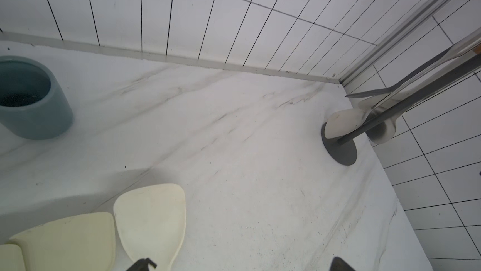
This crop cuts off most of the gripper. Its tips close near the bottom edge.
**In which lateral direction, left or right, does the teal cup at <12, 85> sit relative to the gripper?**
Left.

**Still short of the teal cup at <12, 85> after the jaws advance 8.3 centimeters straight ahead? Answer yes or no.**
Yes.

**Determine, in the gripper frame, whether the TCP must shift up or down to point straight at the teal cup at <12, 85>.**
Up.

